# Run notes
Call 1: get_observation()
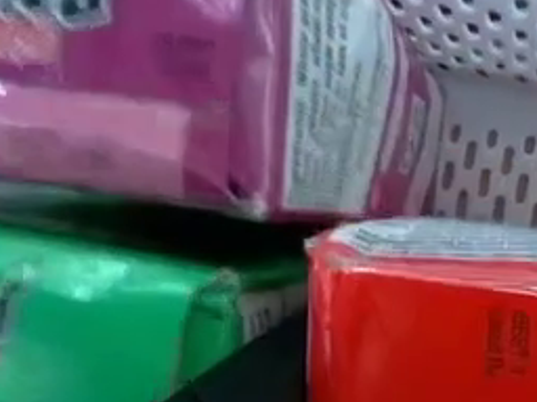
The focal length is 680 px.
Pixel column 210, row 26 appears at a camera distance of eight centimetres.
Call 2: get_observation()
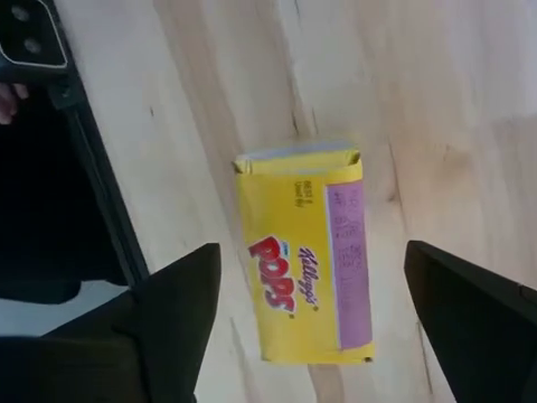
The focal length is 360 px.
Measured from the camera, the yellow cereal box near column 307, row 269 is eleven centimetres away.
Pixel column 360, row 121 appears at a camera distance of twenty-one centimetres.
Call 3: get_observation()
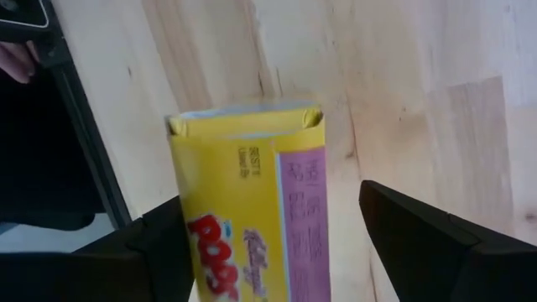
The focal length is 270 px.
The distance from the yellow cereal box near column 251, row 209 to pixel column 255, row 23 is fourteen centimetres.
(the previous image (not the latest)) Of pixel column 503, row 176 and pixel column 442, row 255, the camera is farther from pixel column 503, row 176.
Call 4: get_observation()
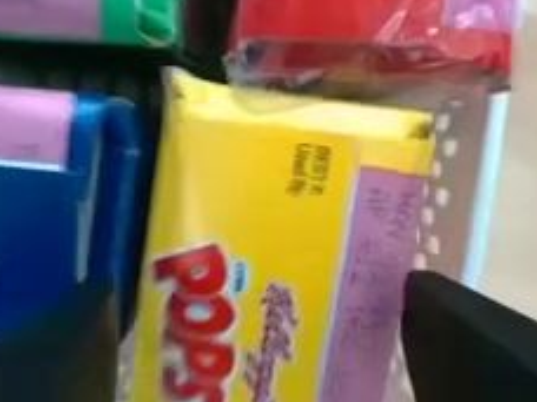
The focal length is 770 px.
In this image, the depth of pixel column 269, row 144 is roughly eleven centimetres.
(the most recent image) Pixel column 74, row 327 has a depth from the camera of eight centimetres.
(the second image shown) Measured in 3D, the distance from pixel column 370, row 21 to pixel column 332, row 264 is sixteen centimetres.
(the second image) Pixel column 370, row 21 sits twenty centimetres from the camera.
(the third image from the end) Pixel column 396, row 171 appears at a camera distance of twenty-two centimetres.
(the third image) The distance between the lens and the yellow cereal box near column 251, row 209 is six centimetres.
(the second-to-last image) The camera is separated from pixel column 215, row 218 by six centimetres.
